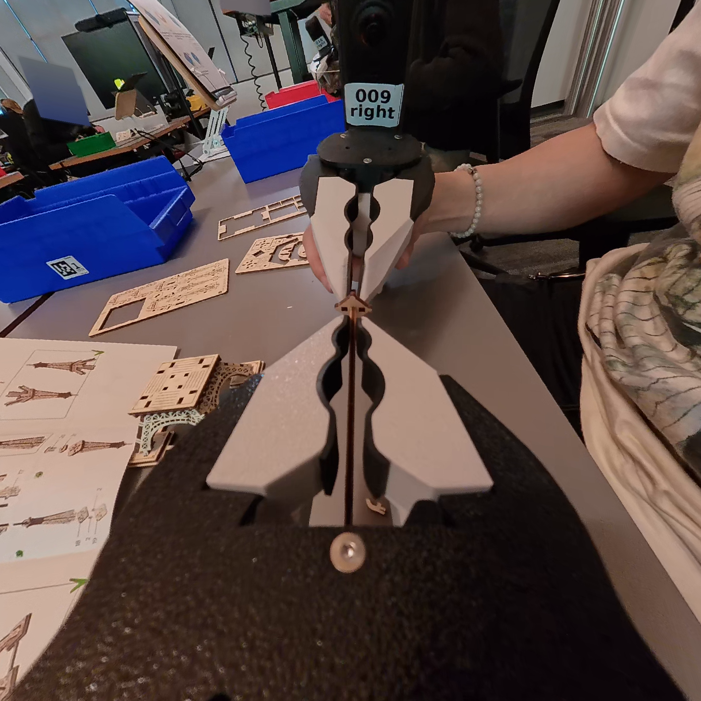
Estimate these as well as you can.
- The blue bin @ (87,235) and the spot at pixel (420,167): which is further from the camera?
A) the spot at pixel (420,167)
B) the blue bin @ (87,235)
- B)
- Between the grey table @ (436,303) and the tiny wooden offcut @ (375,506), what's the distance?
A) 6.4 centimetres
B) 10.7 centimetres
C) 17.7 centimetres
- C)
- Which sits further from the lens, the tiny wooden offcut @ (375,506) or the spot at pixel (260,282)?
A) the spot at pixel (260,282)
B) the tiny wooden offcut @ (375,506)
- A)
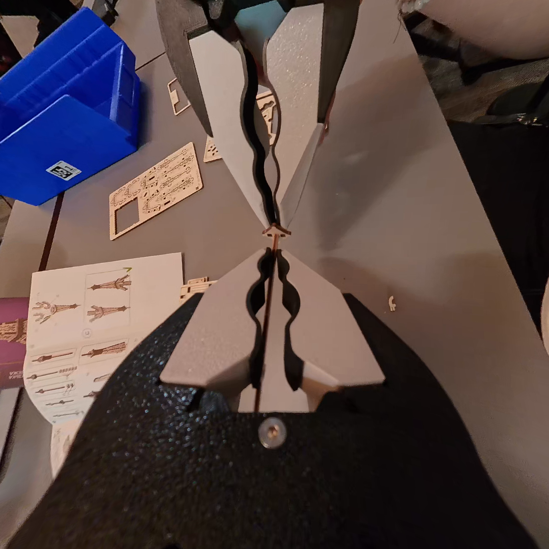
- The bright blue bin @ (65,119) and the spot at pixel (465,155): which is further from the camera?
A) the spot at pixel (465,155)
B) the bright blue bin @ (65,119)
- B)
- Between the bright blue bin @ (65,119) and the spot at pixel (437,387), what's the distance?
A) 17.4 centimetres
B) 47.3 centimetres
C) 28.7 centimetres
- B)
- Which sits further from the lens, the spot at pixel (198,171) or the spot at pixel (437,387)?
A) the spot at pixel (198,171)
B) the spot at pixel (437,387)
- A)
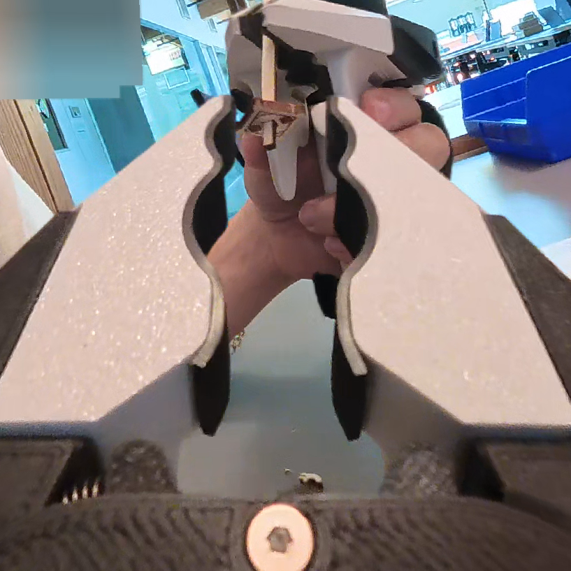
- The spot at pixel (465,424) and the spot at pixel (328,286): which is further from the camera?
A) the spot at pixel (465,424)
B) the spot at pixel (328,286)
- B)
- Between the spot at pixel (480,363) and the spot at pixel (351,321), what's the distance? Answer in cm.
- 1.7 centimetres
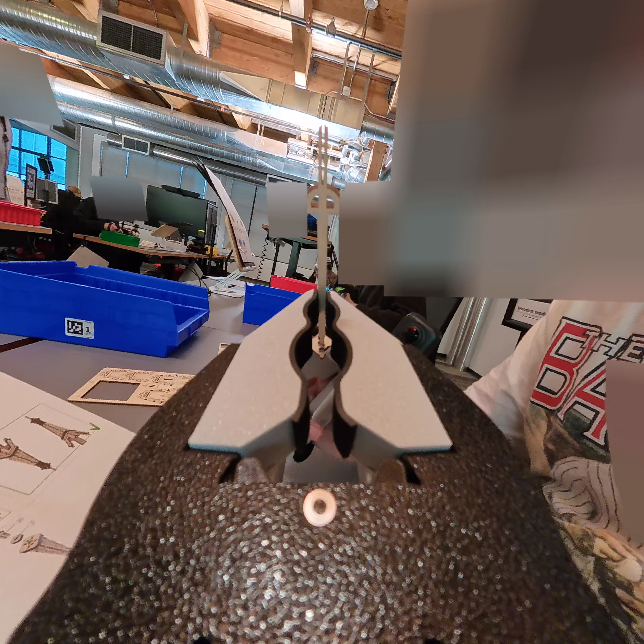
- The white shirt @ (575,366) and the punched-out wooden sheet @ (132,386): which is further from the camera?
A) the punched-out wooden sheet
B) the white shirt
- A)
- Between the white shirt @ (575,366) and the punched-out wooden sheet @ (132,386), what's the distance?
A) 29.6 centimetres
B) 151.3 centimetres
C) 87.8 centimetres
D) 51.0 centimetres
- D)
